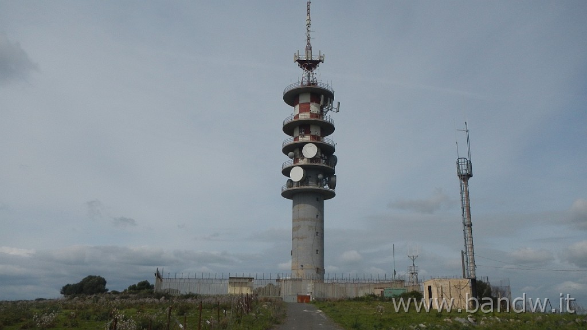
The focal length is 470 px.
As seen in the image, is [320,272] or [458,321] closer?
[458,321]

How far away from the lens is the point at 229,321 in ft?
75.9

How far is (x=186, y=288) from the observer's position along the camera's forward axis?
2162 inches

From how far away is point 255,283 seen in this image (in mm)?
55938

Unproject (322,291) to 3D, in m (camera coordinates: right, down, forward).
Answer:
(3.43, 15.06, 56.28)

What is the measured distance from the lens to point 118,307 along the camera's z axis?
1428 inches

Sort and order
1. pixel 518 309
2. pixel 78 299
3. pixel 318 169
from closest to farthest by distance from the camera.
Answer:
pixel 518 309 → pixel 78 299 → pixel 318 169

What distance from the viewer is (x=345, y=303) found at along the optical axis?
46000 mm

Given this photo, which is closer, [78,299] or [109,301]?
[109,301]

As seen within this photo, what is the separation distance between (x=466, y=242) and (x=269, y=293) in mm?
22890

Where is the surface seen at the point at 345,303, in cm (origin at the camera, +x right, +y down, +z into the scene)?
(522, 1378, 4722)

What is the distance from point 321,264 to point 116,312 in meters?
35.2

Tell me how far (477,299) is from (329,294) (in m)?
21.8

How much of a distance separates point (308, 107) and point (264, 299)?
2806 centimetres

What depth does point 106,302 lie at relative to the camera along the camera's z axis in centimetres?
4103

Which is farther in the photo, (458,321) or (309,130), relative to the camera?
(309,130)

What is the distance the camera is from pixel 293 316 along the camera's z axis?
3114cm

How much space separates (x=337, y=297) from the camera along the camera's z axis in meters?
57.0

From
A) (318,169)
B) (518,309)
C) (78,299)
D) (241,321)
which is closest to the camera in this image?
(241,321)

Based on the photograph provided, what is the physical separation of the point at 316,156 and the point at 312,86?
980 centimetres

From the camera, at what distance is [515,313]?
111 ft

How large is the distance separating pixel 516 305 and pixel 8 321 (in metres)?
35.6

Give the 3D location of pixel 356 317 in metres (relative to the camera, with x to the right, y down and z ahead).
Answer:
(3.96, 9.52, 29.67)
